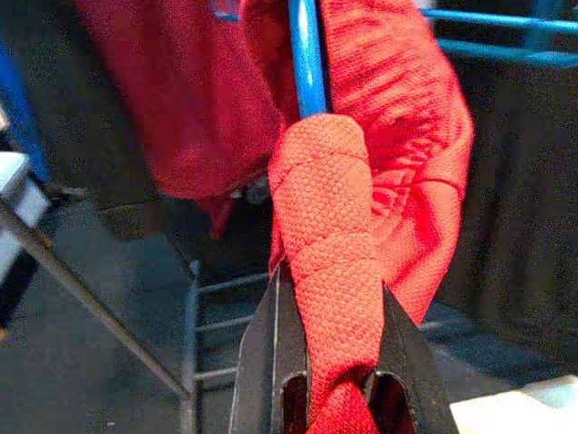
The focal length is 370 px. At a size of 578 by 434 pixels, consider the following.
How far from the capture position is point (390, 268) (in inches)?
4.36

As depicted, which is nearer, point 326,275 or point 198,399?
point 326,275

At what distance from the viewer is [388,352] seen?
67 mm

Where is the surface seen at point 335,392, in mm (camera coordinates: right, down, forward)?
(8, 30, 64)

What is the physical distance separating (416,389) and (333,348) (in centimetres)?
1.5

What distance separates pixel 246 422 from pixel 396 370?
0.027 metres

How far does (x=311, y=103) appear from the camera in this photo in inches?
4.09

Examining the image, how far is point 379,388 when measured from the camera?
0.066m

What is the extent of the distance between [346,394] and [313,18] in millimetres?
90

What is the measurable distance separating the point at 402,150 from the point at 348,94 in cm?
2.6

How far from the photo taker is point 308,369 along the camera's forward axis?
0.065m

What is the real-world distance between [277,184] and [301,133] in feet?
0.040

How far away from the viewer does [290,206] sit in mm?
77

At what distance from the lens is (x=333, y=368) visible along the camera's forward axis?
64mm

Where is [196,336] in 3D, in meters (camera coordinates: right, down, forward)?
(-0.203, 0.263, 0.817)

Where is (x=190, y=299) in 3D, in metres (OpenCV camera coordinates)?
(-0.232, 0.193, 0.873)

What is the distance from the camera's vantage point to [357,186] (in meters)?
0.077

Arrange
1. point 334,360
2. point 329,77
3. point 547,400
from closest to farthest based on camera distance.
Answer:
point 334,360 → point 329,77 → point 547,400

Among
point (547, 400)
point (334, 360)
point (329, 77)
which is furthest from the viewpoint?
point (547, 400)

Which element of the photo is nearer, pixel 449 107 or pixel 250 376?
pixel 250 376

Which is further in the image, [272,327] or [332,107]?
[332,107]

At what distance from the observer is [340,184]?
0.247 feet
